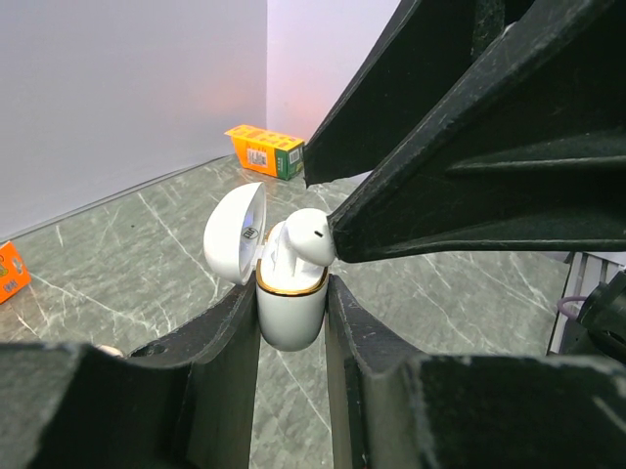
farther of the surface at (356, 228) and the surface at (24, 47): surface at (24, 47)
nearest pick (the surface at (561, 240), the surface at (146, 228)): surface at (561, 240)
the surface at (204, 320) depth value (mm): 96
